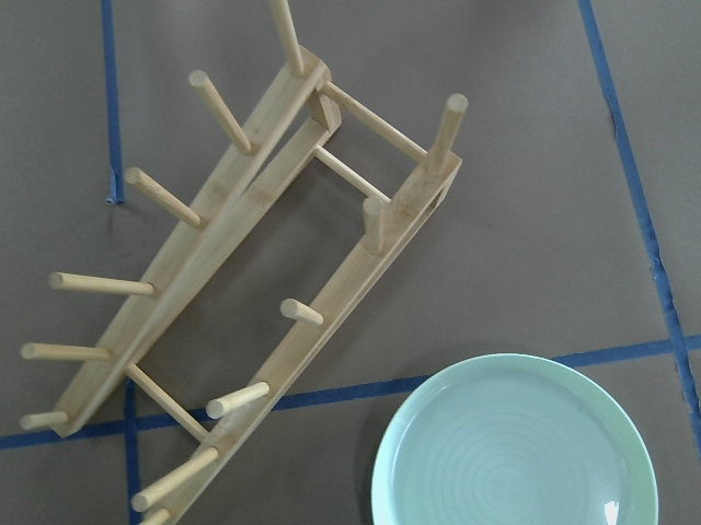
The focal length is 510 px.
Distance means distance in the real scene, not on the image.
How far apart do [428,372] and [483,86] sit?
0.228 meters

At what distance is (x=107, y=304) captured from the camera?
393 millimetres

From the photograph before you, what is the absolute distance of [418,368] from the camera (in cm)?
37.1

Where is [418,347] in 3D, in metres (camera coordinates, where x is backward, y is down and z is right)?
(-0.374, 0.061, 0.050)

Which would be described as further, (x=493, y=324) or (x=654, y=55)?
(x=654, y=55)

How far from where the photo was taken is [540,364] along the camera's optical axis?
351mm

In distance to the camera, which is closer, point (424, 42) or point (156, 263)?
point (156, 263)

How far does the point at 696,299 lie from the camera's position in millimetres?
368

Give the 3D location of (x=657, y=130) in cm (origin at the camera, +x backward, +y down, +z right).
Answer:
(-39.0, -10.3, 23.6)

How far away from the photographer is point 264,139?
317 mm

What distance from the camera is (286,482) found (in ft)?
1.190

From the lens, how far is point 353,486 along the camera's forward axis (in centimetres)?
36.0

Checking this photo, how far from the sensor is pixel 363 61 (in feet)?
1.363

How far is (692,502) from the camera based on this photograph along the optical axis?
0.345 meters

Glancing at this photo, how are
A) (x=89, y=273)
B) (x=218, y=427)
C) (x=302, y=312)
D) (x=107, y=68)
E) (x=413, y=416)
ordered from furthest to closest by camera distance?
(x=107, y=68), (x=89, y=273), (x=413, y=416), (x=218, y=427), (x=302, y=312)

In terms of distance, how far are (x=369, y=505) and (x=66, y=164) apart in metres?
0.357

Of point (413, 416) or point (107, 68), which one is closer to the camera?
point (413, 416)

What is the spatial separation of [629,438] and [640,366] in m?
0.052

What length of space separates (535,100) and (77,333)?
1.312 feet

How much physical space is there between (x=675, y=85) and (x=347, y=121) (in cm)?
25.8

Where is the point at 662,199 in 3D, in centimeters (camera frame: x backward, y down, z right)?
(-38.1, -4.9, 23.4)

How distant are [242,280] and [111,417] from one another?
0.140m

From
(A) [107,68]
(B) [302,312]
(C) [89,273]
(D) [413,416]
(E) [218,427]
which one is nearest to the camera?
(B) [302,312]
